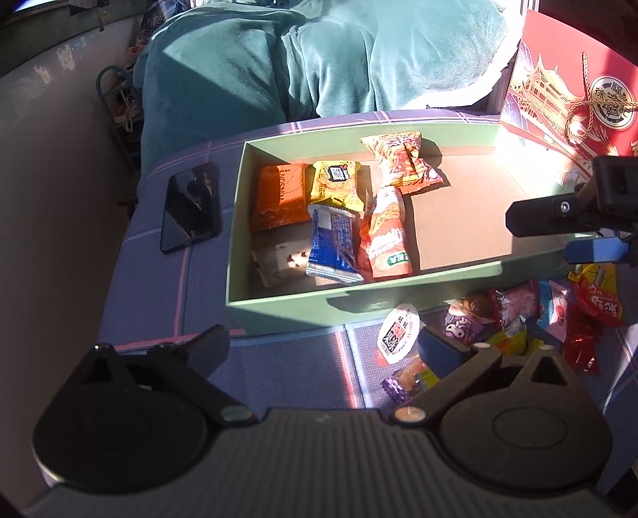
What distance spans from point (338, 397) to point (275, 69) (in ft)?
1.97

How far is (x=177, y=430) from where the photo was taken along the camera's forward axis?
49 millimetres

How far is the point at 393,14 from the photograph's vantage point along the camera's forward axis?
1.477 ft

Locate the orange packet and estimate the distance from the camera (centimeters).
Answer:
[278, 197], 32.4 centimeters

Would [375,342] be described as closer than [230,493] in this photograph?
No

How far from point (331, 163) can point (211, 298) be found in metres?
0.22

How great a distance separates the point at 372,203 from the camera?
32.8 centimetres

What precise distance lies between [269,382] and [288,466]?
0.640ft

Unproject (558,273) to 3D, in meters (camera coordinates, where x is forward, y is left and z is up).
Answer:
(0.247, -0.256, -0.019)

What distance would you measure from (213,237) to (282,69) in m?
0.43

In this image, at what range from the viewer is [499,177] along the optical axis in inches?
14.26

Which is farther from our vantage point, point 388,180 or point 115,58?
point 115,58

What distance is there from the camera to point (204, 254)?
1.030 feet

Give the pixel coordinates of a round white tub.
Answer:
[399, 332]

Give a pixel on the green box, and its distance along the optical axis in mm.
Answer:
(278,307), 214 mm

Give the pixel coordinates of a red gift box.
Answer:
[571, 95]

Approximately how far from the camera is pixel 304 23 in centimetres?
61.3

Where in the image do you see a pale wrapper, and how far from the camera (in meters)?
(275, 259), 0.276 meters

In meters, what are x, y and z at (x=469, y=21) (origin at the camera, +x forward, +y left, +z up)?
(0.333, -0.247, 0.393)

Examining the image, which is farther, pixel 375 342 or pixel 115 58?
pixel 115 58

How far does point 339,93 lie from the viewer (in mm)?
541

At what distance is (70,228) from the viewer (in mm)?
733

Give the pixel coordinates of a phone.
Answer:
[192,207]
